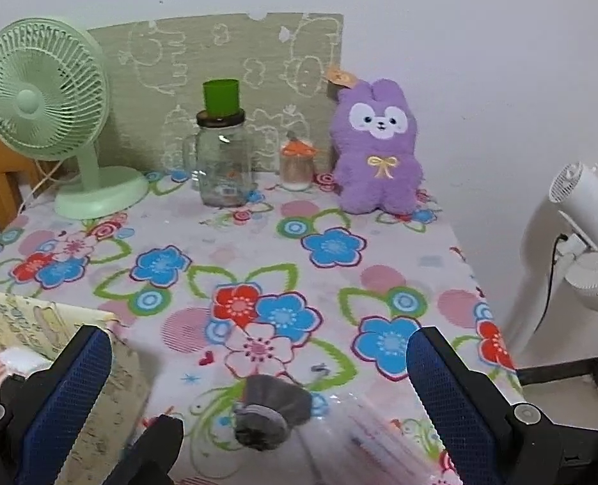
**Question:** Tell me the distance between the camera and the spot at pixel <36, 429>. I need it in centimetres.
**Answer:** About 6.4 cm from the camera.

**Question:** How far apart are the spot at pixel <36, 429> and the spot at pixel <27, 186> in real space, point to point? I need it in centimetres.
**Answer:** It comes to 86.8 cm.

**Question:** For this image, determine the depth of the spot at pixel <148, 361>. I need it in centimetres.
**Answer:** Somewhere near 34.1 cm.

**Question:** How far is the spot at pixel <50, 116> from where the picture was taken? I need it in centimetres.
**Answer:** Around 42.4 cm.

